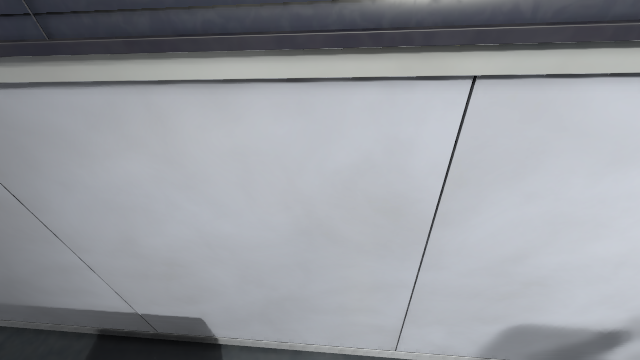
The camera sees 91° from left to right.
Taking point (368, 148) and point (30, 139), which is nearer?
point (368, 148)

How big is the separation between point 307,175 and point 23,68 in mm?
474

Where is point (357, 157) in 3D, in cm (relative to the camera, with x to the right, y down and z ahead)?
(6.8, -4.1, 57.5)

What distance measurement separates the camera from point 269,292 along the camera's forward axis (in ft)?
3.214

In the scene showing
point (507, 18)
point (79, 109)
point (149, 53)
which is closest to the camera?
point (507, 18)

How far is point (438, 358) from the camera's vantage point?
121.9cm

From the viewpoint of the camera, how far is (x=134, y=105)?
0.542 metres

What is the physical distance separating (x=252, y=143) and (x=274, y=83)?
13.1 cm

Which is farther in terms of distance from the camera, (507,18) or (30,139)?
(30,139)

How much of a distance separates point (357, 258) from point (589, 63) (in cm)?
58.6

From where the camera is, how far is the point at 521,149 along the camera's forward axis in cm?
53.0

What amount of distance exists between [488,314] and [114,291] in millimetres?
1218

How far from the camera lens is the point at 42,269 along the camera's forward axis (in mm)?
1019

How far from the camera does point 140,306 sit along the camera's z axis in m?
1.155

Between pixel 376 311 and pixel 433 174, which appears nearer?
pixel 433 174

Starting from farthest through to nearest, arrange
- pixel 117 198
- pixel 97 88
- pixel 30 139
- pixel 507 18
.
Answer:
pixel 117 198, pixel 30 139, pixel 97 88, pixel 507 18

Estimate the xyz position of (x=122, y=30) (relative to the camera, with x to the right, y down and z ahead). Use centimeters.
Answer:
(-25.2, -19.1, 40.3)

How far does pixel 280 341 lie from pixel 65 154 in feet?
3.299

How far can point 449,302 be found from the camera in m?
0.916

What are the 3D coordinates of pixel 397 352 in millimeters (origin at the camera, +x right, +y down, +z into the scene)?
(298, 664, 1216)

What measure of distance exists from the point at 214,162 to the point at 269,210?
6.42 inches

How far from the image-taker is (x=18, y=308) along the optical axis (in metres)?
1.291

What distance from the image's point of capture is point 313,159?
0.588 metres
